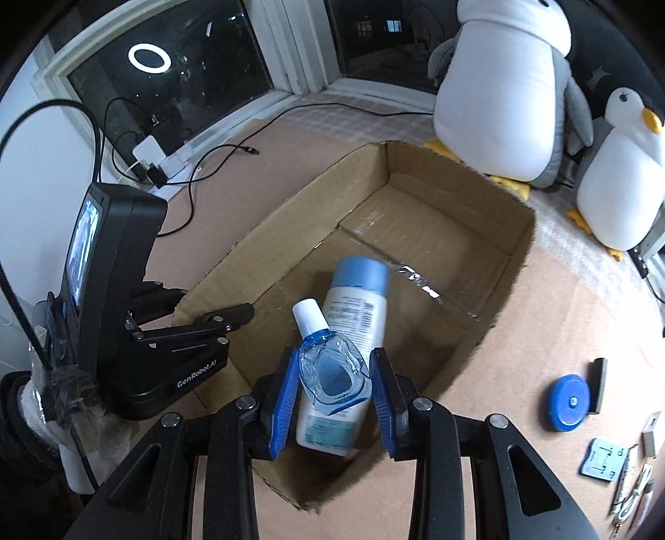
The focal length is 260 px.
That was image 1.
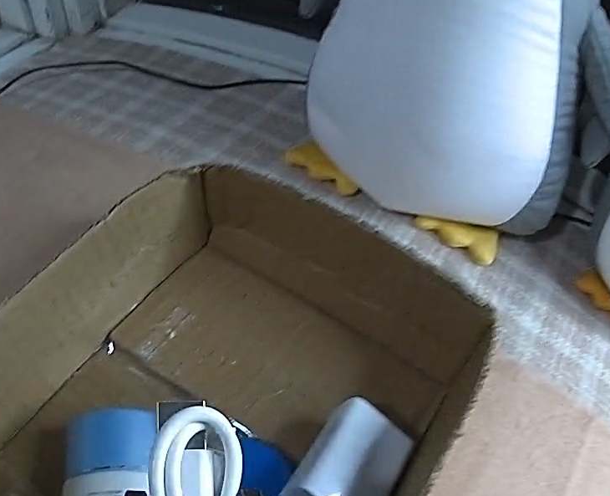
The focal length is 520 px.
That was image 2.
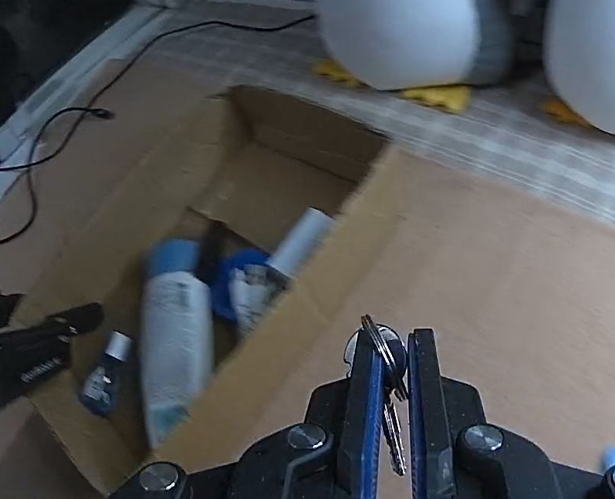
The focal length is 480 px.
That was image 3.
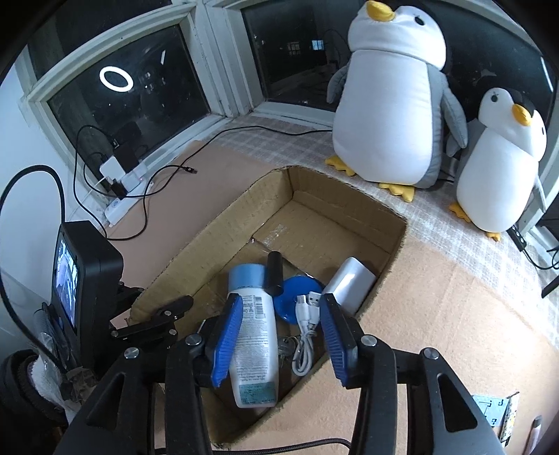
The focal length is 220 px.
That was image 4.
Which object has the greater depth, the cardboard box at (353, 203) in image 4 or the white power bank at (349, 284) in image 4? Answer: Probably the cardboard box.
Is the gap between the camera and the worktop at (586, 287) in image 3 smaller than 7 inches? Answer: no
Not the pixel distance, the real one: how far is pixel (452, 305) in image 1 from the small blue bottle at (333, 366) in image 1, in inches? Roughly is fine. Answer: Just about 4 inches.
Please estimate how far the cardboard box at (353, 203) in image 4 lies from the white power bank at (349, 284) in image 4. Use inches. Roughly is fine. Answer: That's roughly 4 inches.
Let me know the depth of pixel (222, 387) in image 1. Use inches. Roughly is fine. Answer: Its depth is about 7 inches.
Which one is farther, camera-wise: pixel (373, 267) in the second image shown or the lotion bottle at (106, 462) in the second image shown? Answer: My answer is pixel (373, 267) in the second image shown.
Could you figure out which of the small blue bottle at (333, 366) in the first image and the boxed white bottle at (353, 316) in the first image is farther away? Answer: My answer is the boxed white bottle.
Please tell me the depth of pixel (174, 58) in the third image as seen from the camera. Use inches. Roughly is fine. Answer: 22 inches, roughly.
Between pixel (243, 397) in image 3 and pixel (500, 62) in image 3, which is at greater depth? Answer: Pixel (500, 62) in image 3 sits farther back.
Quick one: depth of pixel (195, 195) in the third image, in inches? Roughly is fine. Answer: The camera is 15 inches from pixel (195, 195) in the third image.
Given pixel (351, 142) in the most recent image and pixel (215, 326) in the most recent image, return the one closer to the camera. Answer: Pixel (215, 326) in the most recent image is nearer the lens.
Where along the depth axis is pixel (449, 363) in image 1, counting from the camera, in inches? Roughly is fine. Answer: The camera is 6 inches from pixel (449, 363) in image 1.
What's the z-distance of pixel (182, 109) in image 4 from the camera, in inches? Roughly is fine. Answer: Pixel (182, 109) in image 4 sits about 18 inches away.
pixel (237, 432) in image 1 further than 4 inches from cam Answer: no
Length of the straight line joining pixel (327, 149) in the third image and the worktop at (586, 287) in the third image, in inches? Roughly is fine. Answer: My estimate is 8 inches.
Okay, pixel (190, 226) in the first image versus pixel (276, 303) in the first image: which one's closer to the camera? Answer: Pixel (276, 303) in the first image, it seems.
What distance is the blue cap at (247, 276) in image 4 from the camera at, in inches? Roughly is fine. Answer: I'd estimate 8 inches.
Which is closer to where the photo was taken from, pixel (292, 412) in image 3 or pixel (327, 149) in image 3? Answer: The nearer one is pixel (292, 412) in image 3.
